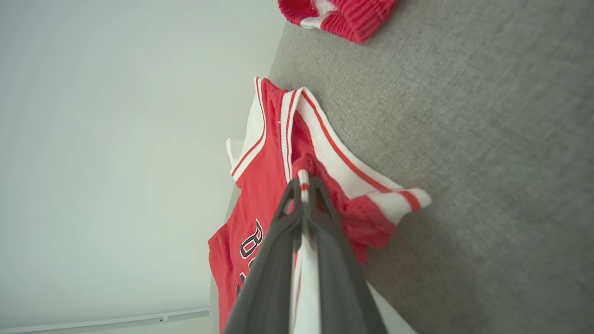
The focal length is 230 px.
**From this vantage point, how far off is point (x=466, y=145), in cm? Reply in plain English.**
From where the picture was taken, point (x=466, y=145) is about 8.7cm away.

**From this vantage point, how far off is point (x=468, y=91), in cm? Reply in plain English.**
From where the picture was taken, point (x=468, y=91) is about 8.7cm away.

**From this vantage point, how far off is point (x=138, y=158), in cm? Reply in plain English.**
From where the picture was taken, point (x=138, y=158) is about 55.8cm away.

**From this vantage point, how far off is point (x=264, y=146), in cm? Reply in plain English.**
From where the picture was taken, point (x=264, y=146) is about 24.8cm away.

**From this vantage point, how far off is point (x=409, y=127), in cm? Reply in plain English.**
From where the picture was taken, point (x=409, y=127) is about 10.6cm away.

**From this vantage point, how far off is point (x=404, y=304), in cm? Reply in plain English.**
From where the picture was taken, point (x=404, y=304) is about 10.5cm away.

